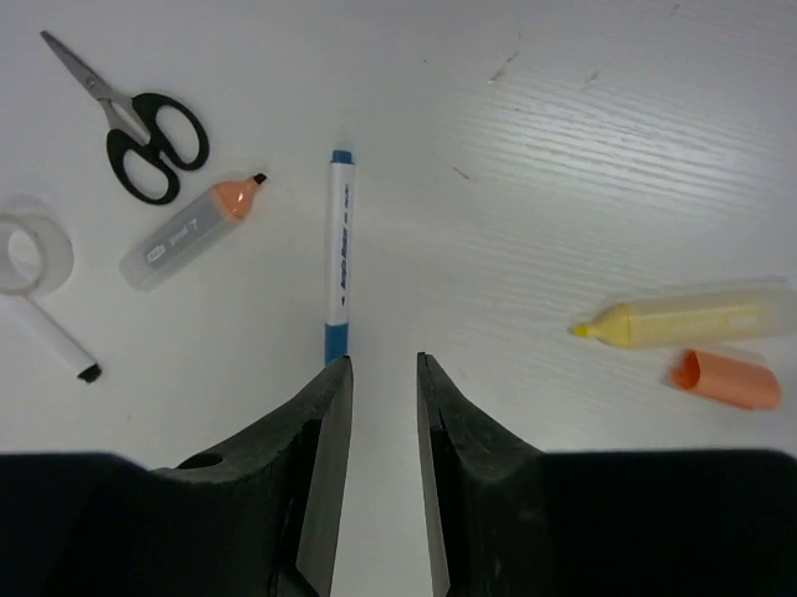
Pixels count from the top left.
(1) Along the gripper's pointing direction, would the blue-and-white pen located at <338, 255> lie beyond a 4 centimetres advance? Return JSON.
Solution: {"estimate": true}
(2) Is the target, the blue-and-white pen located at <338, 255>, left or right of where the fingers are? Return JSON.
Solution: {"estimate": "left"}
